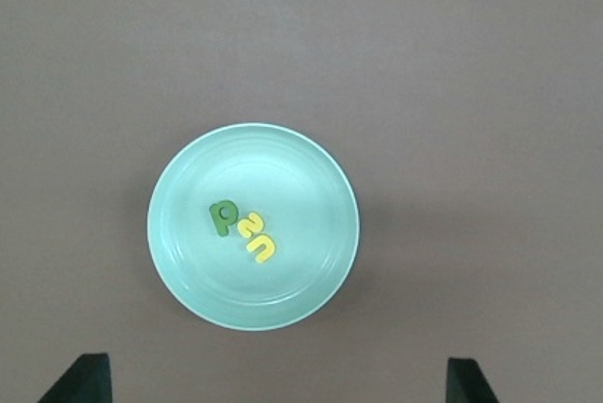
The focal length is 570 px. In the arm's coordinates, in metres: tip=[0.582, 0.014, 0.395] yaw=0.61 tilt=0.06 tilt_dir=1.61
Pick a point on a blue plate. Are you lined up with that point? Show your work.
Blue plate: at (254, 232)
Where the gripper would land: (295, 198)
Error right in the picture ≈ -0.041 m
Error up in the picture ≈ -0.032 m
Picture right, in the arm's axes = (cos(yaw), sin(yaw)) = (cos(0.61), sin(0.61)) = (0.820, 0.573)
Picture up, in the arm's axes = (-sin(yaw), cos(yaw)) = (-0.573, 0.820)
Move = error right * picture right + error up * picture up = -0.041 * (0.820, 0.573) + (-0.032) * (-0.573, 0.820) = (-0.015, -0.050) m
Target = tip + move = (0.582, 0.014) + (-0.015, -0.050) = (0.567, -0.036) m
Distance to move = sqrt((-0.015)^2 + (-0.050)^2) = 0.052 m
Lined up (within 0.02 m)? 0.052 >= 0.02, so no
